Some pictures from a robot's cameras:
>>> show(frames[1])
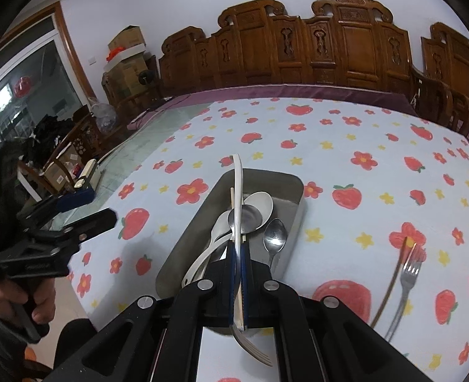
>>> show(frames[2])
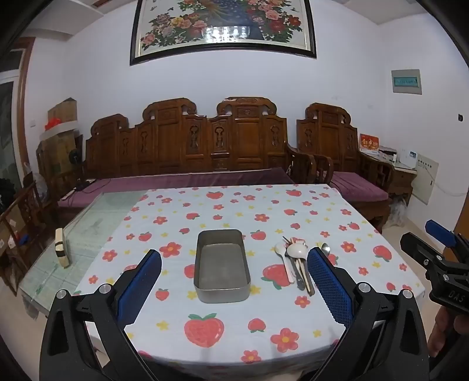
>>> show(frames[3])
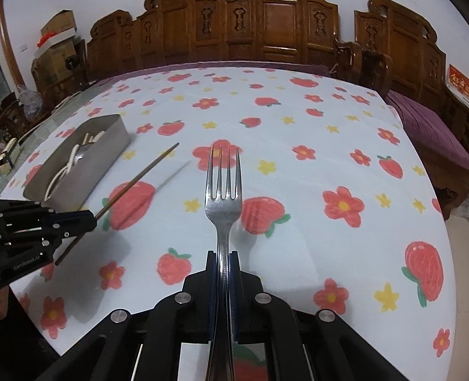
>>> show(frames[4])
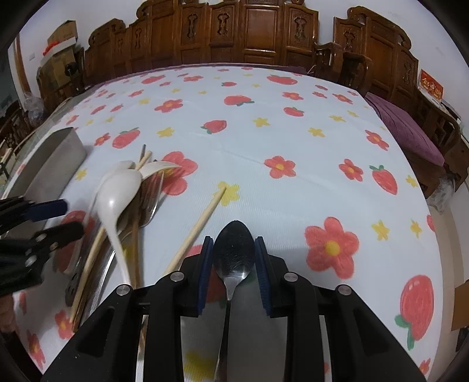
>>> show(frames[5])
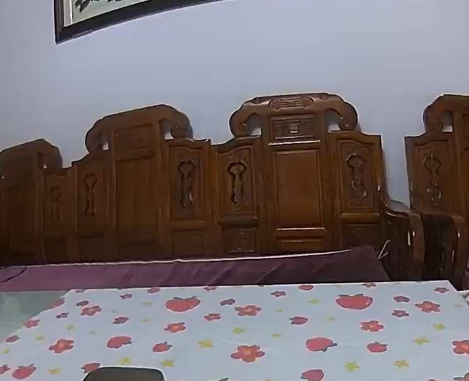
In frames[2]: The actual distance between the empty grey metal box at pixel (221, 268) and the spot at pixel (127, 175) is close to 1539 millimetres.
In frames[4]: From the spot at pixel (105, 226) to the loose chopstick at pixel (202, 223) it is 85 millimetres.
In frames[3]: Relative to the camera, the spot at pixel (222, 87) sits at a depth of 466 millimetres.
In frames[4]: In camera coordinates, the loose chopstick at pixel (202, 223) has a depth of 150 millimetres.
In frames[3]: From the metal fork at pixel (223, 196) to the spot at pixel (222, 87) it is 407 millimetres.
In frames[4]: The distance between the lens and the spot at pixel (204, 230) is 147 millimetres.
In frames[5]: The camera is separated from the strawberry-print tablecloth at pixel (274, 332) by 675 millimetres.
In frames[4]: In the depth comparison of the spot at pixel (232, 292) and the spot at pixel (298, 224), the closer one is the spot at pixel (232, 292).
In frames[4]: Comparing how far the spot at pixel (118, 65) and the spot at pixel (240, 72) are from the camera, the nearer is the spot at pixel (240, 72).
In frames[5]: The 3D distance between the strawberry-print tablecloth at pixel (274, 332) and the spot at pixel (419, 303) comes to 326 millimetres.
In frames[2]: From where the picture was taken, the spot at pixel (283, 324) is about 295 millimetres away.
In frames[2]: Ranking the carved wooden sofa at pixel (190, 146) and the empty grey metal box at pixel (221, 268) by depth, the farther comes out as the carved wooden sofa.
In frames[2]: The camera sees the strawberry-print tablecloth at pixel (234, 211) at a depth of 712 millimetres.
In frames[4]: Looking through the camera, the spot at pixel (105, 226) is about 120 millimetres away.
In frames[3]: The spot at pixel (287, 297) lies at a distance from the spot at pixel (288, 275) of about 22 millimetres.
